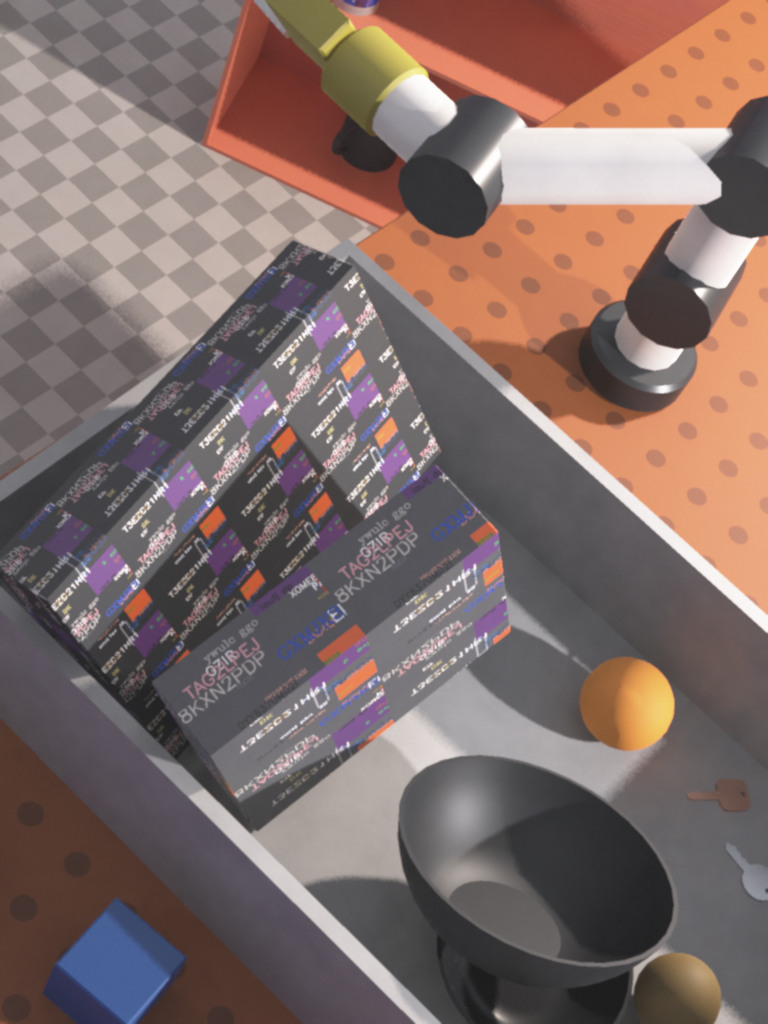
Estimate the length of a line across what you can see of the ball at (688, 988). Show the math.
Real size: about 5.4 cm
Opposite edges: (634, 988), (719, 988)
Size in pixels = 719 - 634 = 85 px
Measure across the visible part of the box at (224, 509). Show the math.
Real size: about 28.6 cm
Opposite edges: (79, 664), (386, 337)
Size in pixels = sqrt((386 - 79)^2 + (664 - 337)^2) = 449 px
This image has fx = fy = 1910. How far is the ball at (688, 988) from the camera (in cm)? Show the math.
Depth = focal length * real size / size in pixels = 1910 * 5.4 / 85 = 121.3 cm
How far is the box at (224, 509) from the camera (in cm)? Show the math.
Depth = focal length * real size / size in pixels = 1910 * 28.6 / 449 = 121.7 cm
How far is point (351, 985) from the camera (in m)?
1.12
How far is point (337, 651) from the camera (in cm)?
111.6
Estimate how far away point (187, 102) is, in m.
2.78
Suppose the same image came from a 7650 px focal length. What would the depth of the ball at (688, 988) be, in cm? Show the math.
Depth = focal length * real size / size in pixels = 7650 * 5.4 / 85 = 486.0 cm
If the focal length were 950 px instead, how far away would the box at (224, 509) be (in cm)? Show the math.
Depth = focal length * real size / size in pixels = 950 * 28.6 / 449 = 60.5 cm
